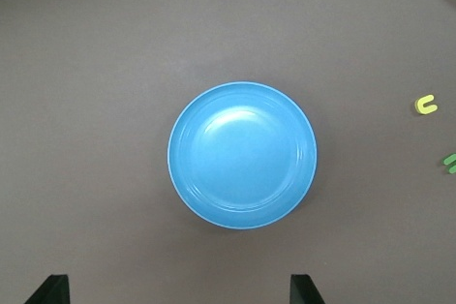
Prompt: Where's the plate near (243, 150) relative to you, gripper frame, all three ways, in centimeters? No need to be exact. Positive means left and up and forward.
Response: -6, 2, 36

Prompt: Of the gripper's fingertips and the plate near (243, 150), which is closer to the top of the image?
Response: the plate near (243, 150)

